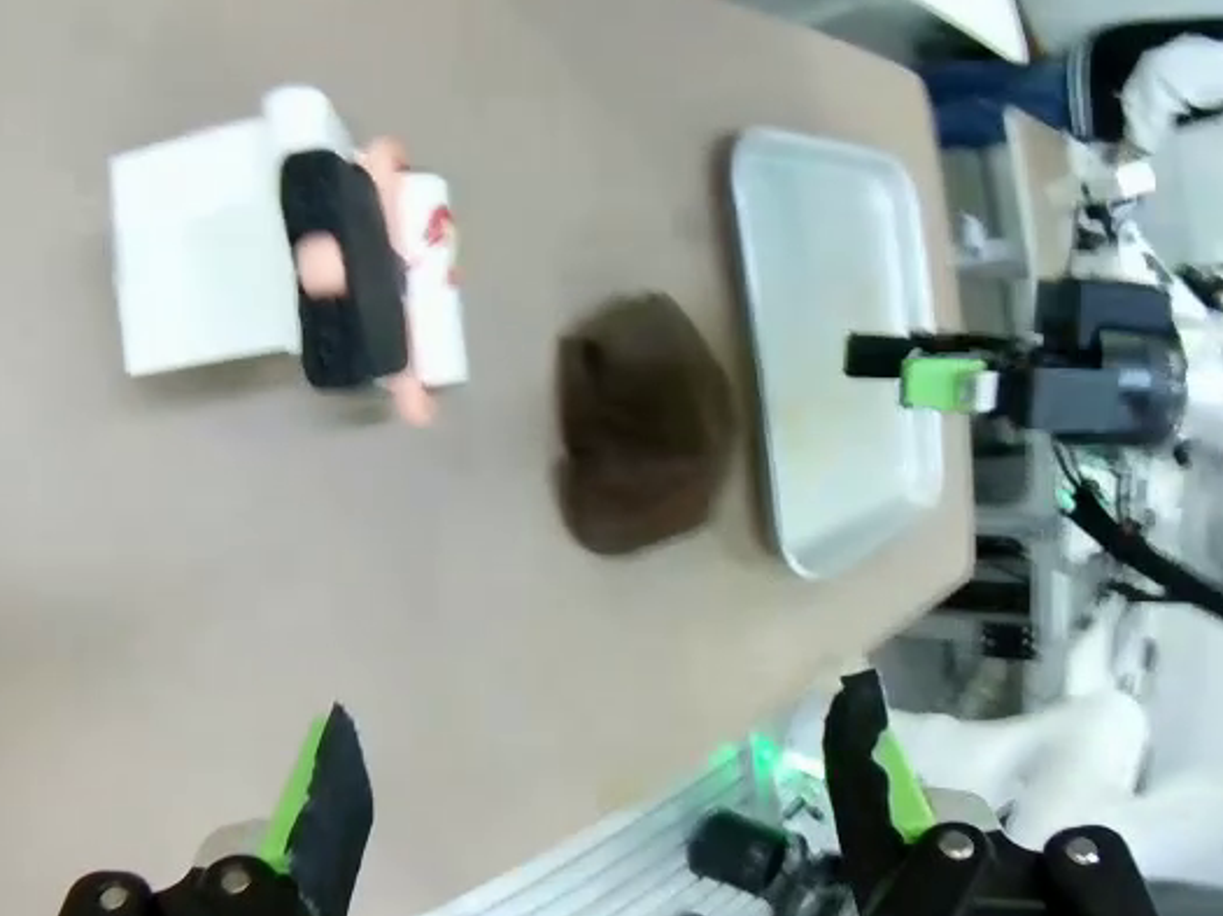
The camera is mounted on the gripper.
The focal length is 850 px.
Compared with the cloth at (644,423), is the roller at (348,271) on the right or the left in the picture?
Left.
To land on the tray at (804,224), should the cloth at (644,423) move up or down on screen?
Up.
Getting the tray at (804,224) to the roller at (348,271) means moving it which way on screen, right or left?
Left.
